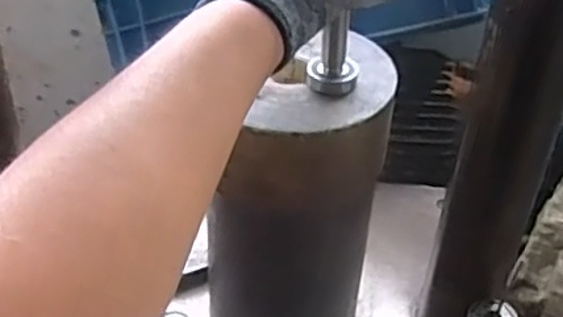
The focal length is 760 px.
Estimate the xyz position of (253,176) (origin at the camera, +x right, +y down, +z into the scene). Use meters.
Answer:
(-0.019, 0.013, 0.515)

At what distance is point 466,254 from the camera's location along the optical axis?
60.3 cm

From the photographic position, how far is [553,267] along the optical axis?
80.0cm

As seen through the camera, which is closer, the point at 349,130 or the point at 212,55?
the point at 212,55

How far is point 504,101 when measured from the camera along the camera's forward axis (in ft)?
1.711

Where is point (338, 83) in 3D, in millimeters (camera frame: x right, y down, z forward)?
(39, -51, 517)

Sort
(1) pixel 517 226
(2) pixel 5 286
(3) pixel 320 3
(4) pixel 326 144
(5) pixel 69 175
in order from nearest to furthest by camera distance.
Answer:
(2) pixel 5 286, (5) pixel 69 175, (3) pixel 320 3, (4) pixel 326 144, (1) pixel 517 226

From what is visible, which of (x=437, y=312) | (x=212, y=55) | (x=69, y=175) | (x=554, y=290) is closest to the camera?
(x=69, y=175)

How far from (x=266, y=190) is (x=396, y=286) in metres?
0.251

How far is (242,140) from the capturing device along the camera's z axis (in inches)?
19.55

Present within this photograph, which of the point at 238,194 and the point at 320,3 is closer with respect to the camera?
the point at 320,3

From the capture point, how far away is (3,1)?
45.64 inches

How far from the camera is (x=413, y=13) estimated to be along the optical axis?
0.796 metres

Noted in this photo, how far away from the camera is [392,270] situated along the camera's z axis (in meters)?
0.737

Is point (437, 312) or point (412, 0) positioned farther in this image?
point (412, 0)

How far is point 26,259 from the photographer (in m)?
0.250

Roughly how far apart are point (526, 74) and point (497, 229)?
0.130 m

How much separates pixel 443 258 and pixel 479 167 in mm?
96

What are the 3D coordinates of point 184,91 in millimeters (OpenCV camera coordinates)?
(-43, -30, 334)

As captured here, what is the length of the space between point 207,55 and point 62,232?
0.123 m

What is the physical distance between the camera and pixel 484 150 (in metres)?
0.551

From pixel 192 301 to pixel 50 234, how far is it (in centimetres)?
44.3

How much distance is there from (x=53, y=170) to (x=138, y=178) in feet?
0.107
